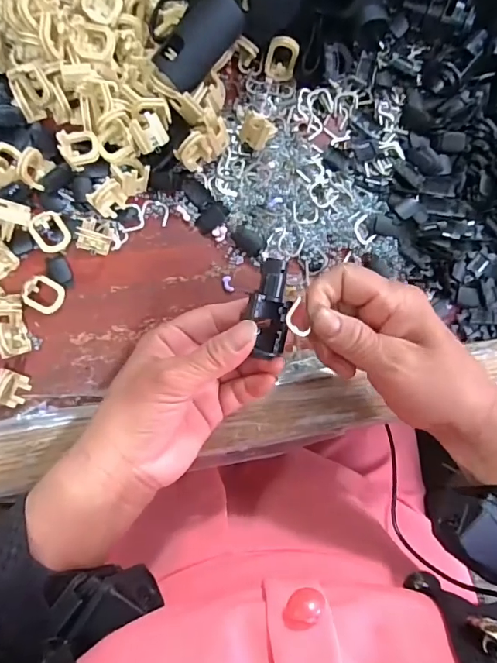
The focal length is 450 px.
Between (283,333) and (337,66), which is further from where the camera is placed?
(337,66)

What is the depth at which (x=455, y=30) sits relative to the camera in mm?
333

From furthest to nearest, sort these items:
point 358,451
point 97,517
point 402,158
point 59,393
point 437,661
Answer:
point 358,451 > point 402,158 > point 59,393 > point 97,517 > point 437,661

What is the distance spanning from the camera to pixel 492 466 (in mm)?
247

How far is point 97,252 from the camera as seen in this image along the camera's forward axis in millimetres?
308

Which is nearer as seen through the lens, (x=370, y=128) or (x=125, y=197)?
(x=125, y=197)

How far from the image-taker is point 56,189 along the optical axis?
0.304m

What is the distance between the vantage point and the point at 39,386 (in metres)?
0.298

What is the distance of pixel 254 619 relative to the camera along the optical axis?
0.172 meters

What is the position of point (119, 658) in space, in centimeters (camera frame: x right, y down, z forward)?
(-4.9, 12.4, 17.0)

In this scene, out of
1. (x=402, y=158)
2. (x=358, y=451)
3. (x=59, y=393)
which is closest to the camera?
(x=59, y=393)

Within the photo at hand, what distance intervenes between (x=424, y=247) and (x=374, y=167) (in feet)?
0.233

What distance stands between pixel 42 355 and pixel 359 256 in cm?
23.5

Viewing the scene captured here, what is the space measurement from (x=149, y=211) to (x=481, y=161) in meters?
0.245

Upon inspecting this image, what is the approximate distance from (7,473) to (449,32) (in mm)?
439

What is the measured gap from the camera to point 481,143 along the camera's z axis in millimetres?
324

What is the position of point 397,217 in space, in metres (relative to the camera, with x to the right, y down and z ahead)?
(0.109, -0.084, 0.329)

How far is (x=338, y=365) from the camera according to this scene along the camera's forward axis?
0.254m

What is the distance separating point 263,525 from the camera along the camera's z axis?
1.041ft

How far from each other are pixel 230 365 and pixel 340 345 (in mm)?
59

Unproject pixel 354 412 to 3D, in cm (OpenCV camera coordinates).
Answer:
(7.4, 5.7, 31.6)

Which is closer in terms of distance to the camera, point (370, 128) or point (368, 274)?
point (368, 274)

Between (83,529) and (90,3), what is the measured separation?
0.314m
